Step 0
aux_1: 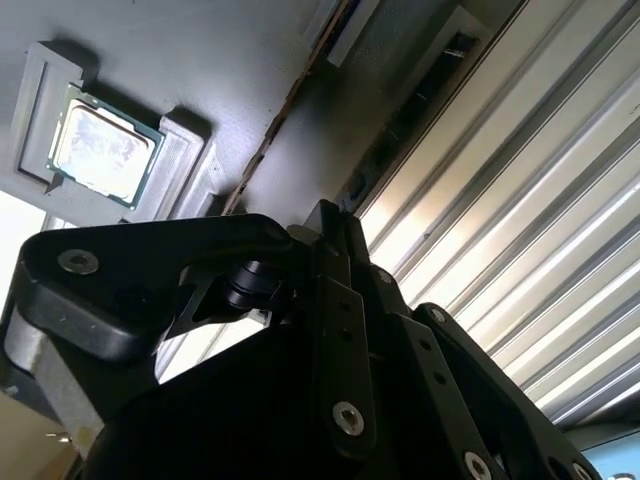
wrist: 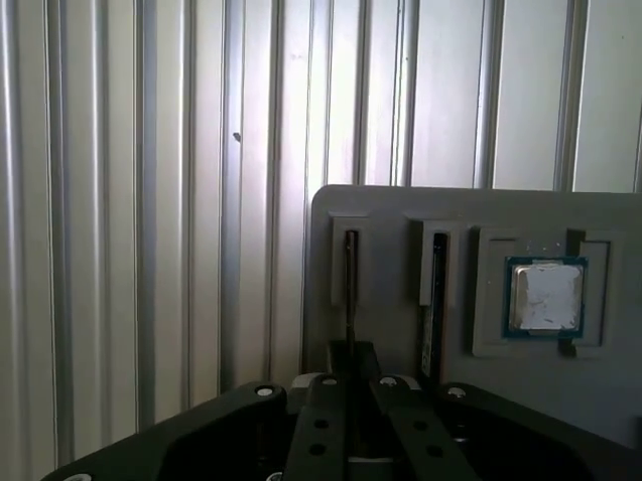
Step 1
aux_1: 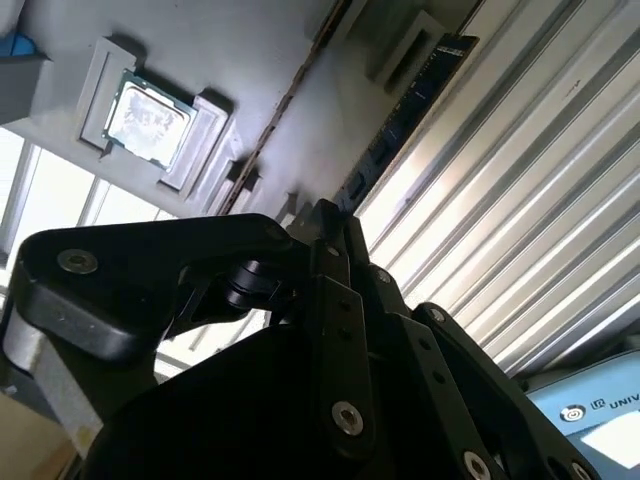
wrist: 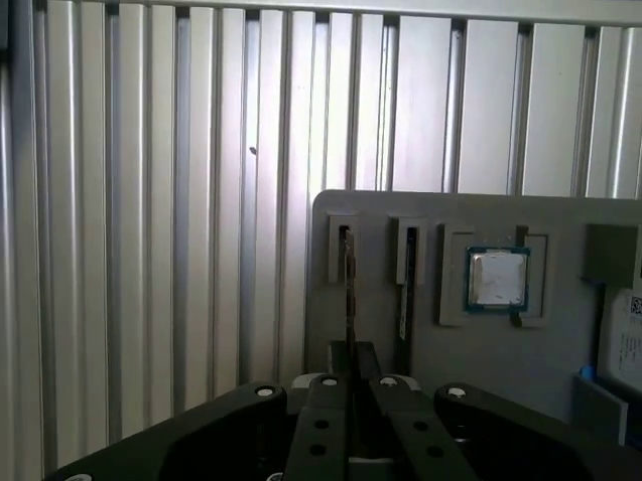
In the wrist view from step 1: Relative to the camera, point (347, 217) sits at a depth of 21.1 cm.
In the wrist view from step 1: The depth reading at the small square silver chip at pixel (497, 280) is 22.0 cm.
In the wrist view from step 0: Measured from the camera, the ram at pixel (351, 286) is 17.3 cm away.
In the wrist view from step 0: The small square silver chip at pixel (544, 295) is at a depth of 17.2 cm.
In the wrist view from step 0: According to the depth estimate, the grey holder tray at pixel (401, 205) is 18.0 cm from the camera.
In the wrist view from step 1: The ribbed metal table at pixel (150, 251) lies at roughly 23.5 cm from the camera.
